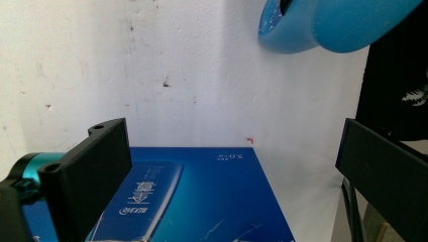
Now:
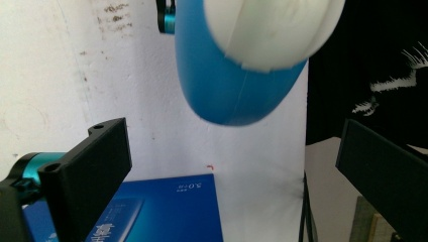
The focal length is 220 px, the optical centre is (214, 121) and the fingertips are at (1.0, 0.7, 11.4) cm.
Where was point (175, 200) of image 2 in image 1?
[216, 167]
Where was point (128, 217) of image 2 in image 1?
[170, 178]
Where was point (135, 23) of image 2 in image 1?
out of view
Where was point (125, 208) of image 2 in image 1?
[164, 169]
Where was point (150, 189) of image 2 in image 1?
[188, 155]
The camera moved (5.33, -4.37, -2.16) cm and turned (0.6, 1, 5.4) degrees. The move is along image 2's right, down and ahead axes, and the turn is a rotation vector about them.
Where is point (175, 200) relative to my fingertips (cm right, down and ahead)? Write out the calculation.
Match in image 1: (216, 167)
Lens distortion: small
Corrected for the turn = (216, 167) rotated by (-0.6, -1, -5.4) degrees = (217, 169)
Disparity in x = 217 - 175 = 42 px
Pixels from centre = 217 - 214 = 3 px
Depth = (focal length * move right - pixels from centre * move ahead) / disparity = (220 * 5.33 - 3 * (-2.16)) / 42 = (1172.6 - (-6.48)) / 42 = 1179.08 / 42 = 28.1 cm
Right of the camera = (x - centre x) * depth / focal length = (175 - 214) * 28.1 / 220 = -5.0 cm
Down from the camera = (y - centre y) * depth / focal length = (200 - 121) * 28.1 / 220 = 10.1 cm
From the fingertips = (right, down, depth) - fingertips = (-5.0, 10.1, 28.1) - (1.0, 0.7, 11.4) = (-6.0, 9.4, 16.7) cm
Between the fingers? no
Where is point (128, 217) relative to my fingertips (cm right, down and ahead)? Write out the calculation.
Match in image 1: (170, 178)
Lens distortion: small
Corrected for the turn = (170, 178) rotated by (-0.6, -1, -5.4) degrees = (172, 185)
Disparity in x = 172 - 128 = 44 px
Pixels from centre = 172 - 214 = -42 px
Depth = (focal length * move right - pixels from centre * move ahead) / disparity = (220 * 5.33 - (-42) * (-2.16)) / 44 = (1172.6 - 90.72) / 44 = 1081.88 / 44 = 24.6 cm
Right of the camera = (x - centre x) * depth / focal length = (128 - 214) * 24.6 / 220 = -9.6 cm
Down from the camera = (y - centre y) * depth / focal length = (217 - 121) * 24.6 / 220 = 10.7 cm
From the fingertips = (right, down, depth) - fingertips = (-9.6, 10.7, 24.6) - (1.0, 0.7, 11.4) = (-10.6, 10.0, 13.2) cm
Between the fingers? no
